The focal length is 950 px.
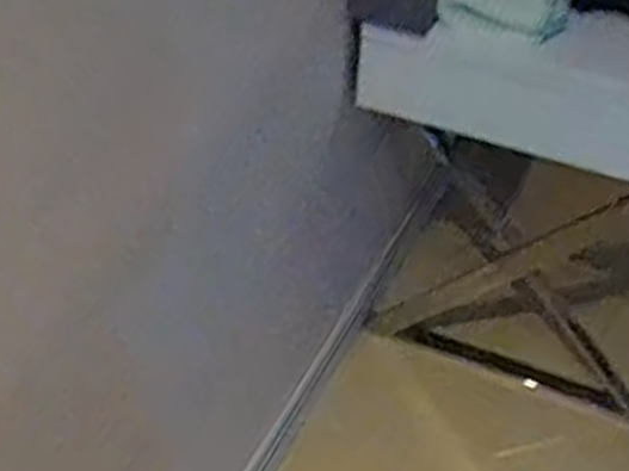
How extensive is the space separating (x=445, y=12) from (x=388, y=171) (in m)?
0.377

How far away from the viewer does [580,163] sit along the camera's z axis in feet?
4.536

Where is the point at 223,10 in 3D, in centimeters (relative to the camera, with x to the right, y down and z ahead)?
(-14.1, -35.5, 152.3)

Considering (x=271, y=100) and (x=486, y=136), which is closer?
(x=486, y=136)

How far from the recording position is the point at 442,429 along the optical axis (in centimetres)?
187.0

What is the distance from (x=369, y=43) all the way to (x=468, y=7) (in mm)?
150

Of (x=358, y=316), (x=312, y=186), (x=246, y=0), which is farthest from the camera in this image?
(x=358, y=316)

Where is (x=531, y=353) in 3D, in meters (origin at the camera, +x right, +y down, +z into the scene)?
(0.426, 0.231, 1.823)

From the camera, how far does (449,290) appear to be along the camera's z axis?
71.20 inches

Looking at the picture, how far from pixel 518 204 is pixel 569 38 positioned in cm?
31.2

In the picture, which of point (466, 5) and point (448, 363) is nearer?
point (466, 5)

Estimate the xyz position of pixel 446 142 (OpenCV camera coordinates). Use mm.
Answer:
(213, -149, 1517)

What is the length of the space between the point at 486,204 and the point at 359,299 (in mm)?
380

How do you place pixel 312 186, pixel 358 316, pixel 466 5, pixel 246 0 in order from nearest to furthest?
pixel 466 5 < pixel 246 0 < pixel 312 186 < pixel 358 316

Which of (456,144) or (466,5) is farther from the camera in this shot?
(456,144)

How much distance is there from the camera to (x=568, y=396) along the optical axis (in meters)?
1.779

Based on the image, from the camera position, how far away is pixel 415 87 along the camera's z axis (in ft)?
4.598

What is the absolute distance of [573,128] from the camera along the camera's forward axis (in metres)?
1.370

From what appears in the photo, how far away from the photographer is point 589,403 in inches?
69.73

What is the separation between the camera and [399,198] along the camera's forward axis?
1.678 meters

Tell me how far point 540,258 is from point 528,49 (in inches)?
17.92

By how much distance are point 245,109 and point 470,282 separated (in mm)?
529

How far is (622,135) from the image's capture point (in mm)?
1366
